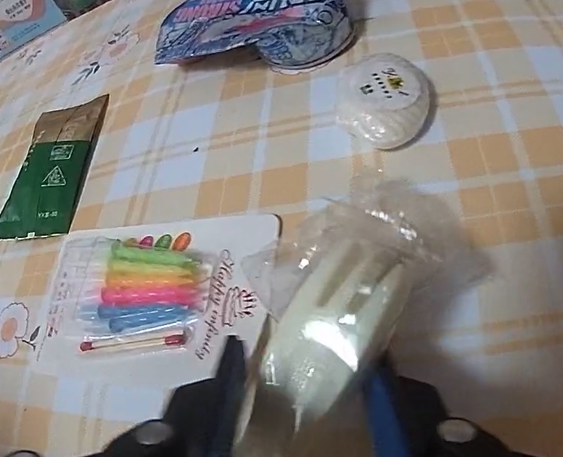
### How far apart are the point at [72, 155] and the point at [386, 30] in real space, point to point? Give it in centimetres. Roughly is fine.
19 centimetres.

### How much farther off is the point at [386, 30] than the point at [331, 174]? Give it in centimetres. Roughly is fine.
4 centimetres.

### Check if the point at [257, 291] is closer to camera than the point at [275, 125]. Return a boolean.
True

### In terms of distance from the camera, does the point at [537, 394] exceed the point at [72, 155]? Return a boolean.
False

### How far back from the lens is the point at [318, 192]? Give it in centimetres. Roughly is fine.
17 centimetres.

